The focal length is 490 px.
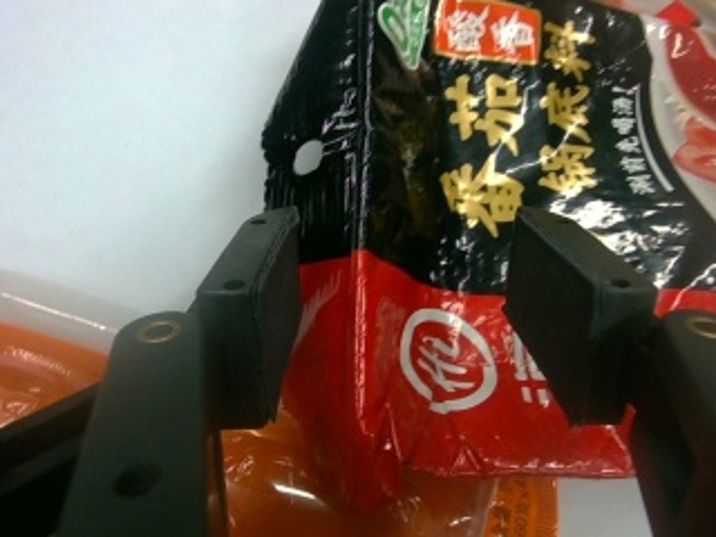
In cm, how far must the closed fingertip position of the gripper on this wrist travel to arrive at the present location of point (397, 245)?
0.6

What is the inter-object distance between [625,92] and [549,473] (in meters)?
0.115

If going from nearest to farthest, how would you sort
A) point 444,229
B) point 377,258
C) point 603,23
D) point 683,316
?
point 683,316 → point 377,258 → point 444,229 → point 603,23

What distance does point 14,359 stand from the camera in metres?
0.118

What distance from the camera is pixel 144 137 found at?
6.23 inches

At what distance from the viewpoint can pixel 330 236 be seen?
0.109 metres

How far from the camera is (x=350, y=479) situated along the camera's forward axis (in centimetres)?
9.4

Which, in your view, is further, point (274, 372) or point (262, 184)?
point (262, 184)

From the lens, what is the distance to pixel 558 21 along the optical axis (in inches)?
5.76

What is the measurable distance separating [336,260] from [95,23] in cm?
13.9

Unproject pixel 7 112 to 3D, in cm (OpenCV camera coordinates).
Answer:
(-11.0, -4.9, 15.6)

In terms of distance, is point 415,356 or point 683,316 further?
point 415,356

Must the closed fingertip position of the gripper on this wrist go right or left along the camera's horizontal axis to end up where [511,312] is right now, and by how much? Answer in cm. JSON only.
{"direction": "right", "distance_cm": 2.5}

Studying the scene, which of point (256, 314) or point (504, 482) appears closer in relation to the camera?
point (256, 314)

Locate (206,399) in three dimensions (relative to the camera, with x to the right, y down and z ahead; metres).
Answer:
(-0.019, 0.016, 0.061)

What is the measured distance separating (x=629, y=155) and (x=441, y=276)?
0.224ft

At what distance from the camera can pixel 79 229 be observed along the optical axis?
144mm

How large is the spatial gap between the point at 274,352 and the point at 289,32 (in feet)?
0.471

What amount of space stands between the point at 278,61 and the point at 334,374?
12.5 centimetres

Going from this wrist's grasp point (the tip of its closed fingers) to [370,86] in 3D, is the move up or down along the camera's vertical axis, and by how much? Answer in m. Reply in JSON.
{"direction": "up", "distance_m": 0.040}

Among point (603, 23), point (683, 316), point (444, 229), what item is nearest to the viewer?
point (683, 316)

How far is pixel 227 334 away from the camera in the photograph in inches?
2.93

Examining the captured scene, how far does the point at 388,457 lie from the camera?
0.094 m

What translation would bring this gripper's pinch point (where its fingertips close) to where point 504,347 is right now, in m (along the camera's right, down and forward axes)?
(0.027, 0.024, 0.011)

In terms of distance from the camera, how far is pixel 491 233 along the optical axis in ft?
0.430

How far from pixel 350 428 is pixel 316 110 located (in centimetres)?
7.6

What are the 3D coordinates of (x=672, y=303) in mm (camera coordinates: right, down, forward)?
(78, 9, 118)
